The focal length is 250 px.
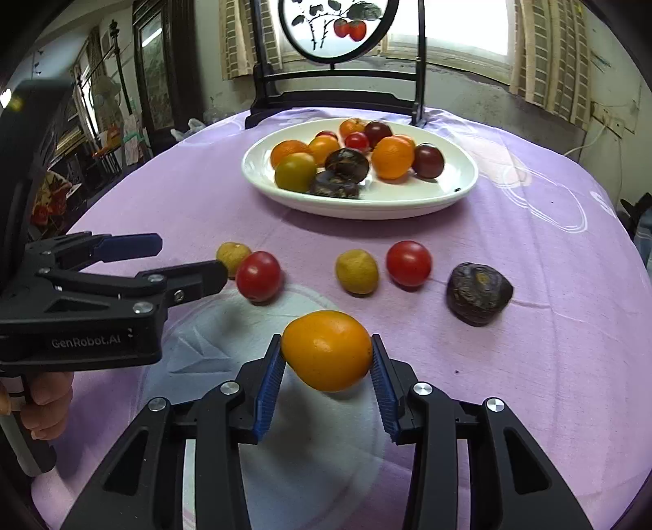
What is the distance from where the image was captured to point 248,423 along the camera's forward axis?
6.3 cm

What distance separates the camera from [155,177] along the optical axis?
0.32 metres

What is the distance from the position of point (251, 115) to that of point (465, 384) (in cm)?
58.1

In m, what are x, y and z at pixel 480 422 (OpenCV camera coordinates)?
(0.050, 0.047, 0.061)

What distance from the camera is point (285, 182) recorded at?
0.676 feet

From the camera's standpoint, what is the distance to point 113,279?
0.225 ft

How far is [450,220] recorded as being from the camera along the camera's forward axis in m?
0.20

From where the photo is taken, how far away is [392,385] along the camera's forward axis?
78mm

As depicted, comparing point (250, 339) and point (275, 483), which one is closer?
point (275, 483)

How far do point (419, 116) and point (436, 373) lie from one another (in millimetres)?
404

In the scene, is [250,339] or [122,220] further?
[122,220]

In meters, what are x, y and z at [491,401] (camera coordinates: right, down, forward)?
(0.054, 0.041, 0.063)

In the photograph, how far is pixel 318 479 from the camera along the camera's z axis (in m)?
0.09

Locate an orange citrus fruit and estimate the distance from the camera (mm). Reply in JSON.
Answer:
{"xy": [327, 355], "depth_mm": 95}

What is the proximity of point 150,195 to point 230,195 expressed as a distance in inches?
5.95

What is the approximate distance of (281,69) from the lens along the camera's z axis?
35.15 inches

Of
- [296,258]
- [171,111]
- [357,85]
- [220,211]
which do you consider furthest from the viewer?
[171,111]

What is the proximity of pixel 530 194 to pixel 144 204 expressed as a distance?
510 mm
